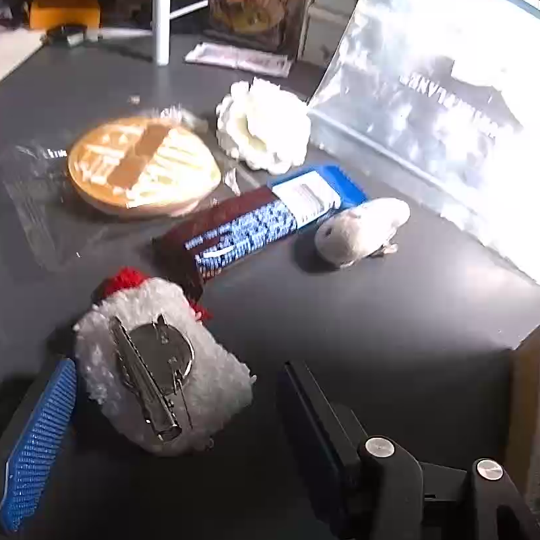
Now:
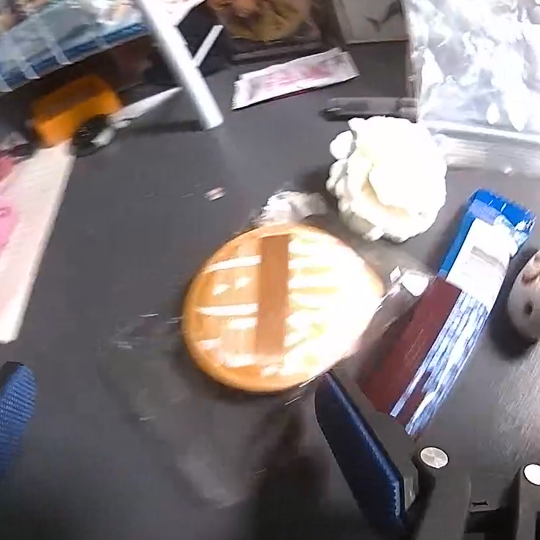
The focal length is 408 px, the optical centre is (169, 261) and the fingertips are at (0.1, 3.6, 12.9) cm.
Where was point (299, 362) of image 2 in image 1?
[139, 193]
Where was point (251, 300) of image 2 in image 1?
[123, 150]
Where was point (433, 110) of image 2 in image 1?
[322, 105]
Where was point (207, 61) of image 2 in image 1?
[182, 21]
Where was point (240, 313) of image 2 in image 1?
[112, 154]
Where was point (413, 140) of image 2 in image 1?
[290, 106]
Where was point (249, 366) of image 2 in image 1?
[103, 184]
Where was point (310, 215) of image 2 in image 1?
[194, 129]
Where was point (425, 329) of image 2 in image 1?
[239, 207]
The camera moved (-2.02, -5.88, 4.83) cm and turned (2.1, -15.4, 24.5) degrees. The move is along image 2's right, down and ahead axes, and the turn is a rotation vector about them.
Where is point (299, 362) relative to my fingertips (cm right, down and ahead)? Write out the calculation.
Same point in image 1: (139, 193)
Lens distortion: small
With the camera's turn undone = (139, 193) rotated by (-2.1, 15.4, -24.5) degrees = (224, 203)
Disparity in y = 203 - 362 = -159 px
Pixels from centre = 203 - 261 = -58 px
Depth = (focal length · move down - pixels from centre · move ahead) / disparity = (408 · (-5.88) - (-58) · 4.83) / (-159) = (-2399.04 - (-280.14)) / (-159) = -2118.9 / (-159) = 13.3 cm
Right of the camera ≈ 4.5 cm
Down from the camera ≈ 3.5 cm
Offset = (right, down, depth) - fingertips = (4.5, 3.5, 13.3) - (0.1, 3.6, 12.9) = (4.4, -0.1, 0.4) cm
Between the fingers? maybe
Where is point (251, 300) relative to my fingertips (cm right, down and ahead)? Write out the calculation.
Same point in image 1: (123, 150)
Lens distortion: small
With the camera's turn undone = (123, 150) rotated by (-2.1, 15.4, -24.5) degrees = (192, 172)
Disparity in y = 172 - 300 = -128 px
Pixels from centre = 172 - 261 = -89 px
Depth = (focal length · move down - pixels from centre · move ahead) / disparity = (408 · (-5.88) - (-89) · 4.83) / (-128) = (-2399.04 - (-429.87)) / (-128) = -1969.17 / (-128) = 15.4 cm
Right of the camera = (x - centre x) · depth / focal length = (251 - 169) · 15.4 / 408 = 3.1 cm
Down from the camera = (y - centre y) · depth / focal length = (300 - 261) · 15.4 / 408 = 1.5 cm
Offset = (right, down, depth) - fingertips = (3.1, 1.5, 15.4) - (0.1, 3.6, 12.9) = (3.0, -2.1, 2.5) cm
Between the fingers? no
